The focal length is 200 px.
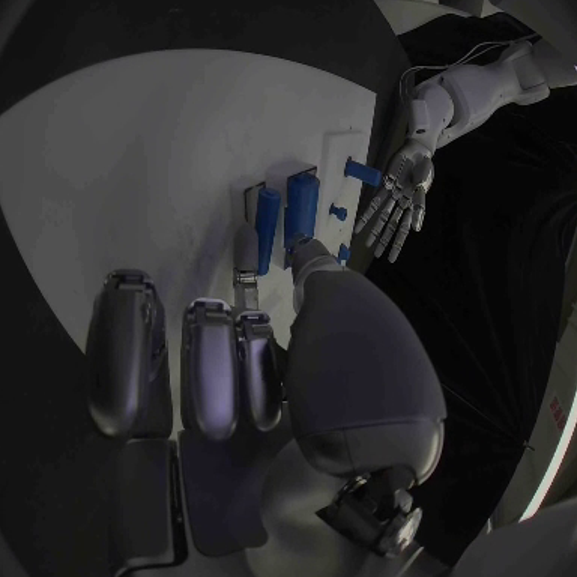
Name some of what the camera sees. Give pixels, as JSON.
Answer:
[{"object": "larger block", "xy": [301, 214]}]

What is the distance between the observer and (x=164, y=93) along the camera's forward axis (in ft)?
0.222

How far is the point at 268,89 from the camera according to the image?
0.373 ft

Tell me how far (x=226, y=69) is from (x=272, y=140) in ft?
0.188

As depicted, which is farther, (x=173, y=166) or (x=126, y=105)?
(x=173, y=166)

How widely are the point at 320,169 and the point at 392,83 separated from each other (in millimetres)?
314

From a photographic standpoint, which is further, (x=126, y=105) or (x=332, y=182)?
(x=332, y=182)

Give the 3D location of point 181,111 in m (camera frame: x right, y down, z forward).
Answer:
(-0.054, -0.072, 0.079)

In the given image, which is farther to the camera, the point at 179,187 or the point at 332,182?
the point at 332,182

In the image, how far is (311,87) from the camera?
146mm

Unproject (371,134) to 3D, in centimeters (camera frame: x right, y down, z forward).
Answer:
(15.0, -21.8, 30.3)

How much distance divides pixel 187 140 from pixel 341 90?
19.0 cm

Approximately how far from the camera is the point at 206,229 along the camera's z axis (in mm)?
123

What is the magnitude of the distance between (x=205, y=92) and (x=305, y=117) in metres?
0.100

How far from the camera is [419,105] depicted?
0.271 meters

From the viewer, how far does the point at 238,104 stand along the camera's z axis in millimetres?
103

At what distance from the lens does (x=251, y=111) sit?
0.369 feet

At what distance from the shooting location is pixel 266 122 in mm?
126
